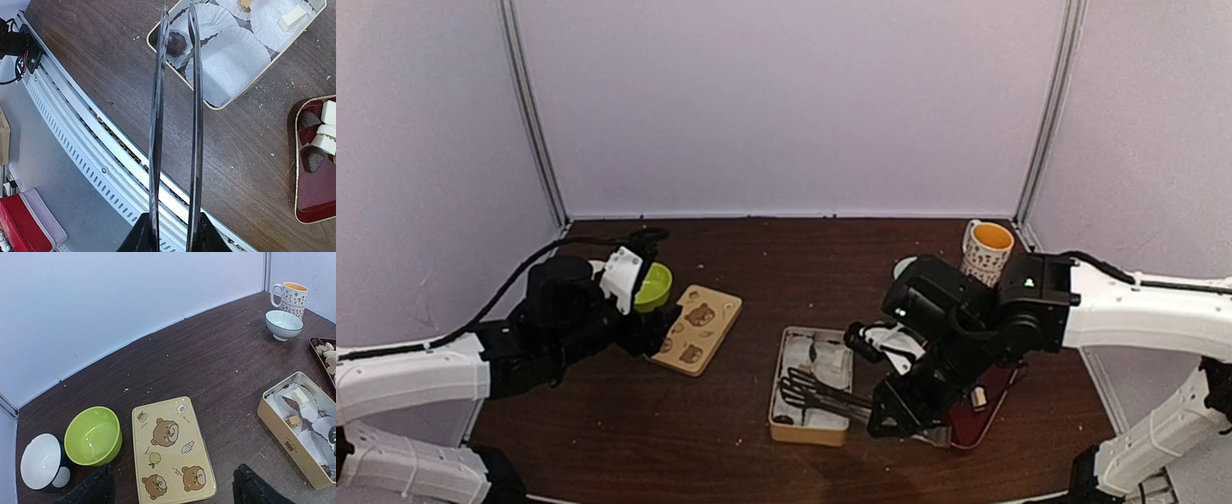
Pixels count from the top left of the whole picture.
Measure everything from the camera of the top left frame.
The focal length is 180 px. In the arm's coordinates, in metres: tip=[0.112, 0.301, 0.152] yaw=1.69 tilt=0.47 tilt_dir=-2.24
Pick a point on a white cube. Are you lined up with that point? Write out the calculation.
White cube: pixel (291, 18)
Spot straight below the gripper: (210, 157)
Error right in the picture ≈ 0.109 m
Error up in the picture ≈ 0.169 m
Picture right, in the arm's axes = (cos(yaw), sin(yaw)) = (cos(1.69), sin(1.69)) = (-0.119, 0.993)
Picture up, in the arm's axes = (-sin(yaw), cos(yaw)) = (-0.993, -0.119)
Move = error right × picture right + error up × picture up = 0.109 × (-0.119, 0.993) + 0.169 × (-0.993, -0.119) = (-0.181, 0.088) m
Goal = tip + move = (0.112, 0.301) + (-0.181, 0.088) = (-0.069, 0.389) m
Length of the move = √((-0.181)² + 0.088²) = 0.201 m
Lined up (within 0.02 m)? 0.201 ≥ 0.02, so no
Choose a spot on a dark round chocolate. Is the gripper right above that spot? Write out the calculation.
Dark round chocolate: pixel (175, 43)
Spot straight below the gripper: (210, 157)
Error right in the picture ≈ -0.033 m
Error up in the picture ≈ 0.141 m
Picture right, in the arm's axes = (cos(yaw), sin(yaw)) = (cos(1.69), sin(1.69)) = (-0.119, 0.993)
Picture up, in the arm's axes = (-sin(yaw), cos(yaw)) = (-0.993, -0.119)
Move = error right × picture right + error up × picture up = -0.033 × (-0.119, 0.993) + 0.141 × (-0.993, -0.119) = (-0.136, -0.050) m
Goal = tip + move = (0.112, 0.301) + (-0.136, -0.050) = (-0.024, 0.251) m
Length of the move = √((-0.136)² + (-0.050)²) = 0.145 m
Lined up (within 0.02 m)? 0.145 ≥ 0.02, so no
